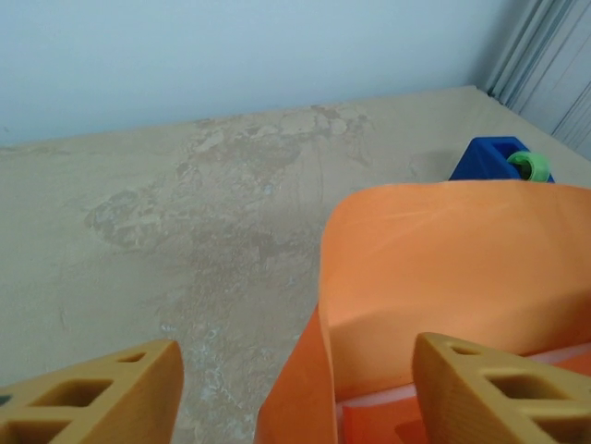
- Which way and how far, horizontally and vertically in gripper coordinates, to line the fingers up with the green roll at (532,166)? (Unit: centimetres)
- Right by 23.5 cm, down by 3.5 cm.
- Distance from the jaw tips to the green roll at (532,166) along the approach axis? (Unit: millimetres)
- About 272 mm.
